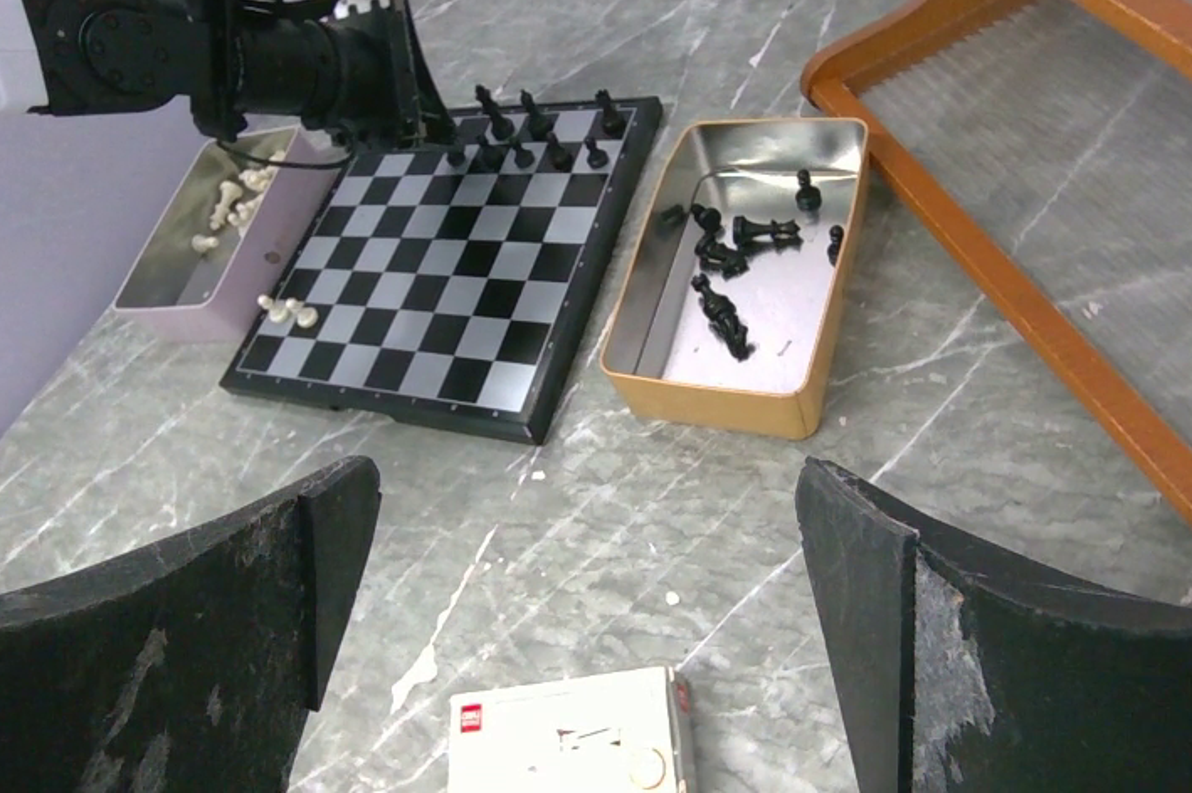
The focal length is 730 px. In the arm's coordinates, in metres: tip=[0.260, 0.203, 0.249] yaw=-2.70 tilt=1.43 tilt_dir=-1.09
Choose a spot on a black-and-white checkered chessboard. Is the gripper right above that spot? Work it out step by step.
Black-and-white checkered chessboard: at (444, 271)
Spot straight below the gripper: (763, 680)
Error right in the picture ≈ -0.196 m
Error up in the picture ≈ 0.286 m
Picture right, in the arm's axes = (cos(yaw), sin(yaw)) = (cos(-2.70), sin(-2.70)) = (-0.904, -0.427)
Picture up, in the arm's axes = (-sin(yaw), cos(yaw)) = (0.427, -0.904)
Move = error right × picture right + error up × picture up = -0.196 × (-0.904, -0.427) + 0.286 × (0.427, -0.904) = (0.299, -0.175) m
Target = tip + move = (0.260, 0.203) + (0.299, -0.175) = (0.559, 0.028) m
Distance to move = √(0.299² + (-0.175)²) = 0.346 m
Lined up (within 0.02 m)? 0.346 ≥ 0.02, so no
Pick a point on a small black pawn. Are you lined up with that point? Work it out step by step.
Small black pawn: at (811, 197)
Spot straight below the gripper: (763, 680)
Error right in the picture ≈ 0.064 m
Error up in the picture ≈ 0.282 m
Picture right, in the arm's axes = (cos(yaw), sin(yaw)) = (cos(-2.70), sin(-2.70)) = (-0.904, -0.427)
Picture up, in the arm's axes = (-sin(yaw), cos(yaw)) = (0.427, -0.904)
Move = error right × picture right + error up × picture up = 0.064 × (-0.904, -0.427) + 0.282 × (0.427, -0.904) = (0.063, -0.282) m
Target = tip + move = (0.260, 0.203) + (0.063, -0.282) = (0.323, -0.079) m
Distance to move = √(0.063² + (-0.282)²) = 0.289 m
Lined up (within 0.02 m)? 0.289 ≥ 0.02, so no
